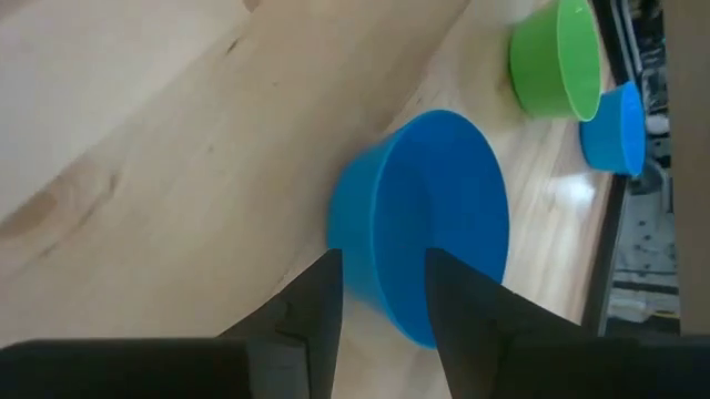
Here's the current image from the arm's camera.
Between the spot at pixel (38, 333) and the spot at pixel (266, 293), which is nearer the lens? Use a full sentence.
Between the spot at pixel (38, 333) and the spot at pixel (266, 293), the nearer to the camera turns out to be the spot at pixel (38, 333).
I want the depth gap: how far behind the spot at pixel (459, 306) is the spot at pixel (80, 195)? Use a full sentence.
The front-to-back separation from the spot at pixel (459, 306) back to the spot at pixel (80, 195) is 40 mm.
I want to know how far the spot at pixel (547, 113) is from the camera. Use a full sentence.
The spot at pixel (547, 113) has a depth from the camera of 327 mm.
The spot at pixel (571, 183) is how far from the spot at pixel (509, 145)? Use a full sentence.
A string stretched from the spot at pixel (509, 145) to the spot at pixel (571, 183) would measure 162 mm.
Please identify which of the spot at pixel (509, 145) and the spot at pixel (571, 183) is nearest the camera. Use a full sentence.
When the spot at pixel (509, 145) and the spot at pixel (571, 183) are compared by distance to the camera, the closer is the spot at pixel (509, 145).
